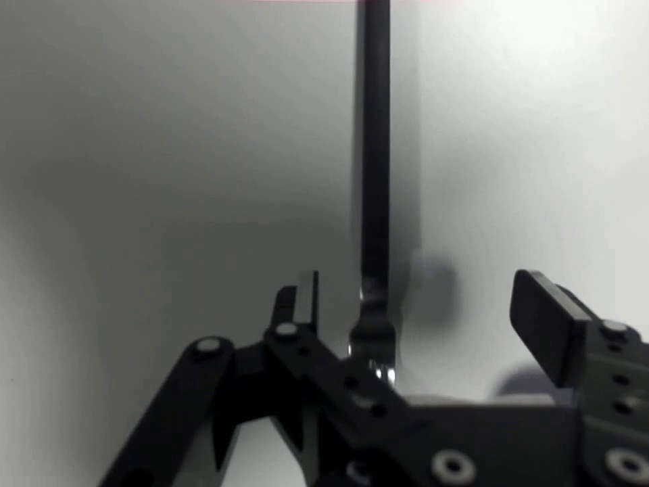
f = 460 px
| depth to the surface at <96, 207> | 20 cm |
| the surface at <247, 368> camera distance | 12 cm |
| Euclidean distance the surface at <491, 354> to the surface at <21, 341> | 22 cm |
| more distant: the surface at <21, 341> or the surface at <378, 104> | the surface at <21, 341> |
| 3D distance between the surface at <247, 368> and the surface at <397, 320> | 11 cm |
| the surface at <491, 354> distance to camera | 21 cm |
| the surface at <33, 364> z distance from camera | 22 cm |
